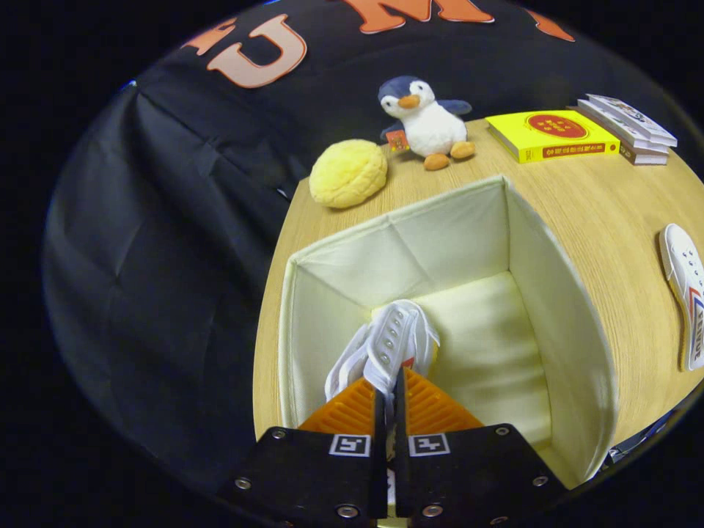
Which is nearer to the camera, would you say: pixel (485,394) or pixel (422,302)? Pixel (485,394)
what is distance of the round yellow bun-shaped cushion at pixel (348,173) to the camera 15.5 inches
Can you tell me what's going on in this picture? A gripper is holding a white shoe over an open cream fabric bin on a wooden table, with a plush penguin, a round yellow cushion, some books and another shoe around it.
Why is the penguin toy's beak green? The penguin toy's beak isn't green; it's orange.
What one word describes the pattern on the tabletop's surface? Woodgrain
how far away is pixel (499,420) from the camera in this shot 6.6 inches
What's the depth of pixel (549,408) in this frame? 5.4 inches
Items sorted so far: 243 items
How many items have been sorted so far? So far, 243 items have been sorted.
